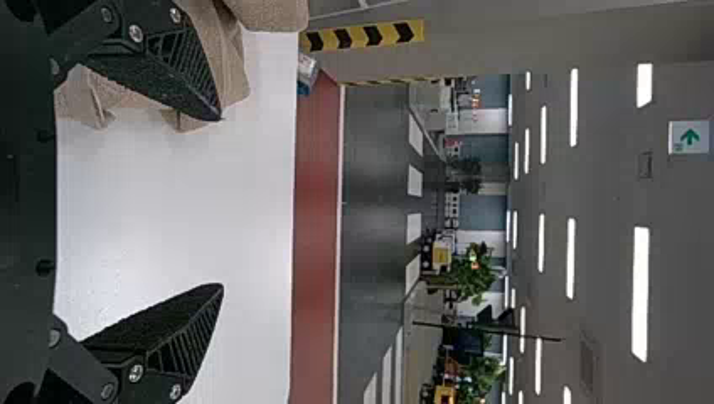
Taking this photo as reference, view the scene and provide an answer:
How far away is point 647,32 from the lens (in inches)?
79.28

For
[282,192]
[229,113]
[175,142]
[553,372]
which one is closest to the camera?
[175,142]

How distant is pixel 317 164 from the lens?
8.847 ft

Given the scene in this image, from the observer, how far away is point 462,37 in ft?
7.058

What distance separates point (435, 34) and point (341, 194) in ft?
5.105

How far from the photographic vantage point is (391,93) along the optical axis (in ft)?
17.196

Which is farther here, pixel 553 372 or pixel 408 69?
pixel 553 372

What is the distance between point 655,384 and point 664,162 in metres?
1.927

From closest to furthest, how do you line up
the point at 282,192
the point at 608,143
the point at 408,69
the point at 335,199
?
the point at 282,192, the point at 408,69, the point at 335,199, the point at 608,143

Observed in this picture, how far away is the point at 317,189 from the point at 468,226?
10.436m

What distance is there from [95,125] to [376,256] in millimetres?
4356

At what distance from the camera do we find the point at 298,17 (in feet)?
1.258

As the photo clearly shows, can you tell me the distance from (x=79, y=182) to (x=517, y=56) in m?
2.611

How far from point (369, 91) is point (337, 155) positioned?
1.315 m

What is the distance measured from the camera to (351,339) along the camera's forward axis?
3604 mm

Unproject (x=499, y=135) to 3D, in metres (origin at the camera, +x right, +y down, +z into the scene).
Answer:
(4.391, -2.087, 11.721)

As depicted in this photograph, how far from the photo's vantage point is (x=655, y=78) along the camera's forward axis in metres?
3.300

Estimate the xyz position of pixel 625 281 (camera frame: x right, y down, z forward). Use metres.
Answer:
(2.760, 0.857, 3.801)

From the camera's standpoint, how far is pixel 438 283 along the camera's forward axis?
8.550 m

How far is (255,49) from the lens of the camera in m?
0.472

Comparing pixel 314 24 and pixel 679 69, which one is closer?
pixel 314 24

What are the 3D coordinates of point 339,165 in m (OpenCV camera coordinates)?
(-0.201, -0.299, 3.167)

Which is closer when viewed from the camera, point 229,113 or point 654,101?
point 229,113
